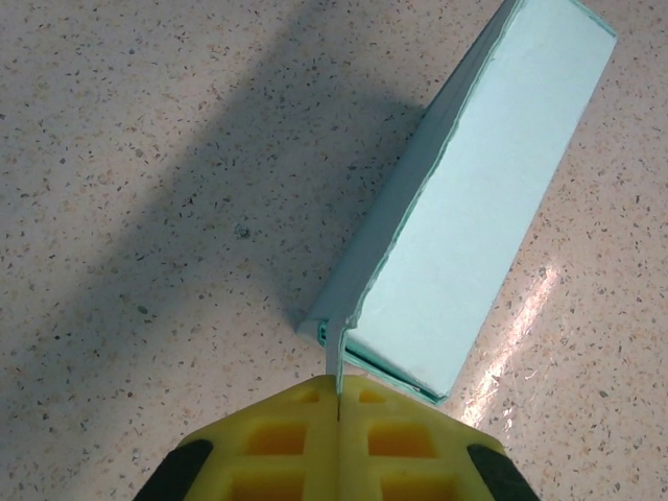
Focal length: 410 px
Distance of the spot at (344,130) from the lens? The spot at (344,130) sits about 24.0cm away.
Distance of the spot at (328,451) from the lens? The spot at (328,451) sits about 6.1cm away.
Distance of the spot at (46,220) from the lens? The spot at (46,220) sits about 20.8cm away.
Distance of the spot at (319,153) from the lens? The spot at (319,153) sits about 23.5cm away.
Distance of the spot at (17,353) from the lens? The spot at (17,353) sits about 19.5cm away.
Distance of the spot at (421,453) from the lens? The spot at (421,453) sits about 7.0cm away.
